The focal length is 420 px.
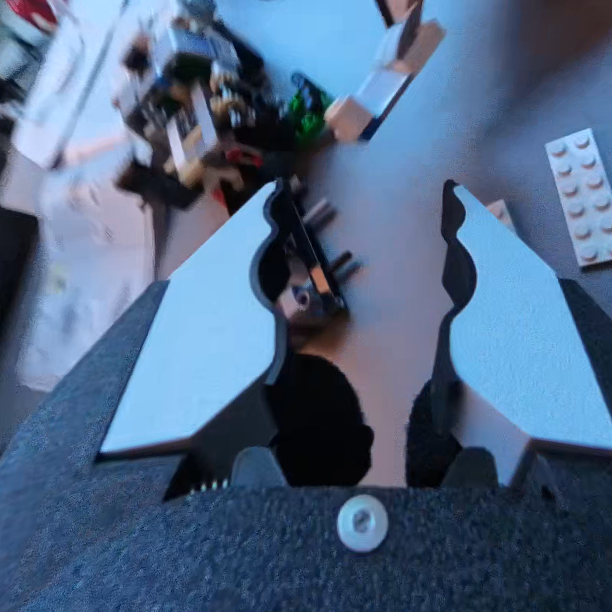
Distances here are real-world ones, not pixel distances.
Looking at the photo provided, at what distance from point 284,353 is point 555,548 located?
0.049m

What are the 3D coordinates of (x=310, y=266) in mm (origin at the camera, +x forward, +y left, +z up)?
(200, -4, 21)

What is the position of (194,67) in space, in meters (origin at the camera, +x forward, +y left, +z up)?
(0.219, 0.060, 0.130)

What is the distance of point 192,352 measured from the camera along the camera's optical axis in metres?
0.083

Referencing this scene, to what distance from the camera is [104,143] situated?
37.7 centimetres

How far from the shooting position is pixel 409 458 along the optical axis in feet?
0.545

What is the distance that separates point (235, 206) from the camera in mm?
229

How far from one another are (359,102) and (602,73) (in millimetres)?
96

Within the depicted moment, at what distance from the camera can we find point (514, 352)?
74mm

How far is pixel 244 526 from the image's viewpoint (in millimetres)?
57

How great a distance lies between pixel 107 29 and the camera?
17.87 inches

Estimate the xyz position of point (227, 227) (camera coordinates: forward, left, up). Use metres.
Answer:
(0.112, 0.020, 0.022)

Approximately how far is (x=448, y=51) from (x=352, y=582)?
0.201 metres

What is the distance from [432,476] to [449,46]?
18.4 centimetres

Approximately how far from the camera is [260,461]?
0.065 metres

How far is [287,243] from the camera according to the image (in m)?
0.212
